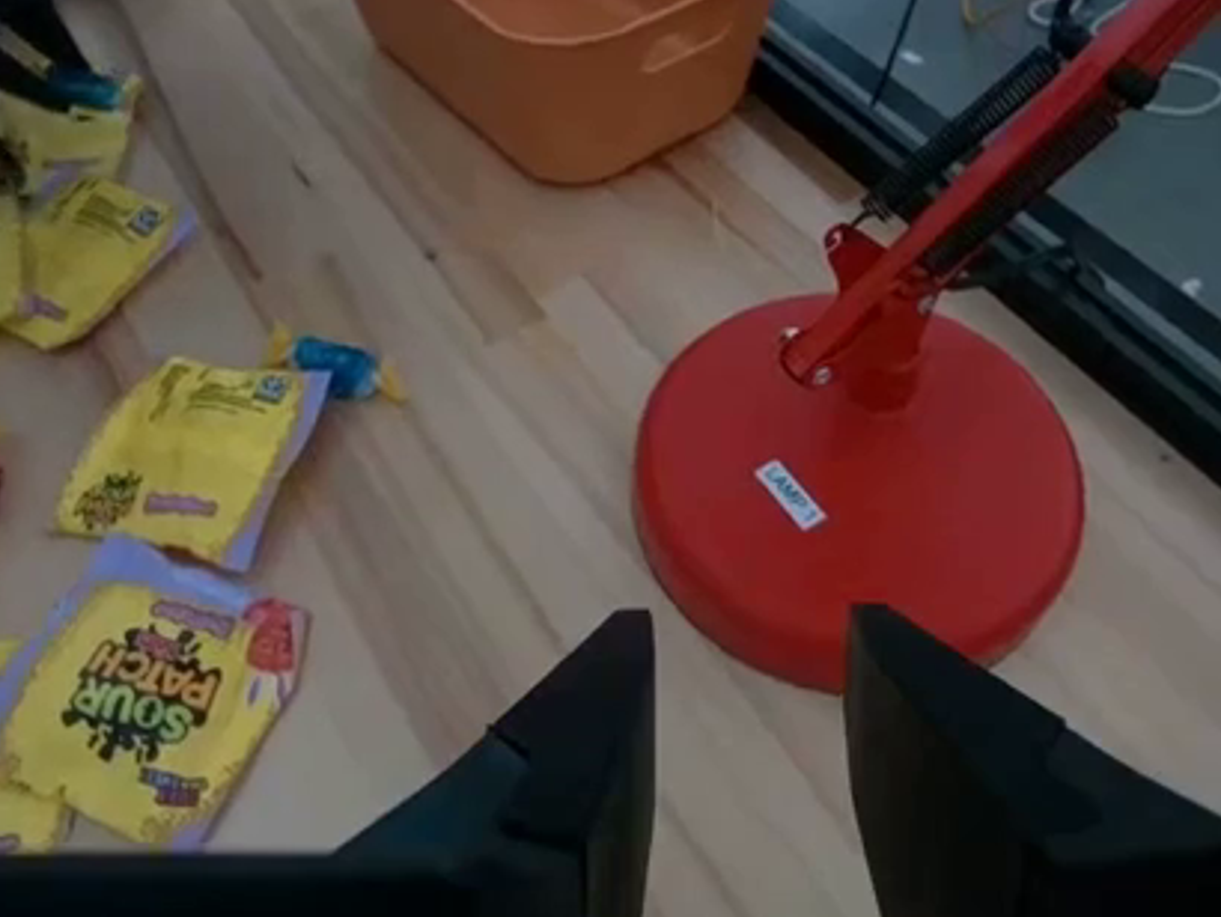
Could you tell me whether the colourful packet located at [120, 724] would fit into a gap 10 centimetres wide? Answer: yes
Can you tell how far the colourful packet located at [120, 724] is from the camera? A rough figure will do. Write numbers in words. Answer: twenty-seven centimetres
